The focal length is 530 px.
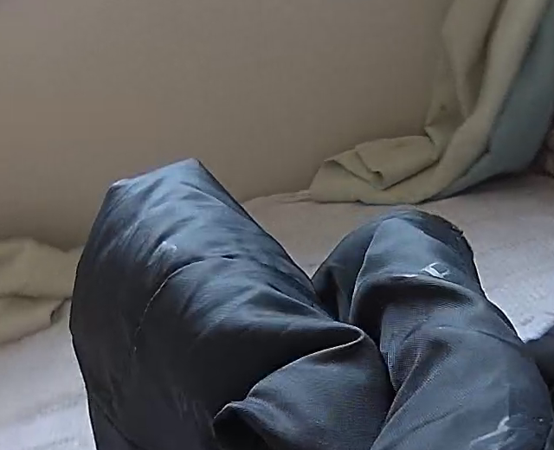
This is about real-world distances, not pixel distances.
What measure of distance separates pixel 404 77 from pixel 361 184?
0.722ft

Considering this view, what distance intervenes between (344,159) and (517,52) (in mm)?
326

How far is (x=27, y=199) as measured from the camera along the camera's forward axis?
88.0 centimetres

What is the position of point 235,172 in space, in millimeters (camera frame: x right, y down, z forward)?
(-72, -90, 908)

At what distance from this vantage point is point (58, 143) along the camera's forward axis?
855mm

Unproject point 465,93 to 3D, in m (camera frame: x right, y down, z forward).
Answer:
(0.279, -0.210, 0.763)

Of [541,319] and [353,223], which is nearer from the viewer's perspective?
[541,319]

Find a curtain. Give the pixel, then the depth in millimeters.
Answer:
(494,81), 669 millimeters

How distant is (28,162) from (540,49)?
81.3cm

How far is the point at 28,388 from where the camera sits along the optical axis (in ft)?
1.896

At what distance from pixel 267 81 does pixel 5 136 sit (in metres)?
0.458

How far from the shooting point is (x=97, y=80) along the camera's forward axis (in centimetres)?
82.7

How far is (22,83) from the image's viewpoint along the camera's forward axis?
81.3cm

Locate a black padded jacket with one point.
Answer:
[356,393]

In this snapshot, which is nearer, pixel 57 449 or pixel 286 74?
pixel 57 449

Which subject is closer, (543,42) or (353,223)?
(543,42)

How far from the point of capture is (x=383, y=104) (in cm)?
88.6

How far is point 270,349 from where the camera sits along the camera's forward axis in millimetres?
121

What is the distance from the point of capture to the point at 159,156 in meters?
0.885
